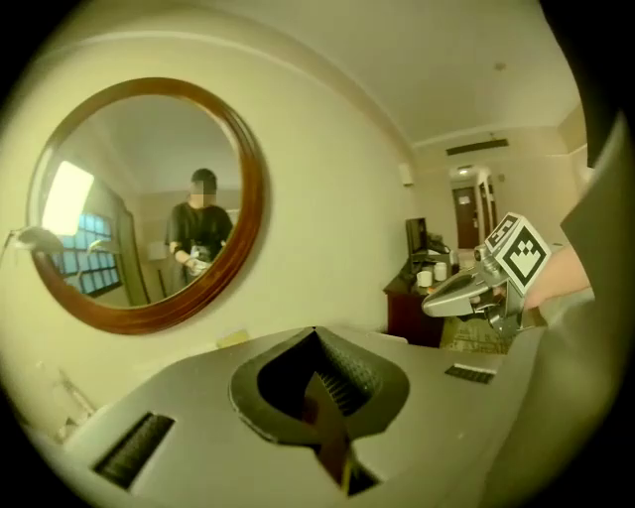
In the comparison between point (396, 181) and point (423, 324), the closer to the camera is point (423, 324).
As for point (386, 271) and point (276, 121), the farther away is point (386, 271).
Of point (407, 335) and point (193, 172), the one nearer the lens is point (193, 172).
Along the camera's viewing axis, point (282, 290) is 506 mm out.
The vector from point (407, 335) to point (396, 181) has a length of 1417 mm.
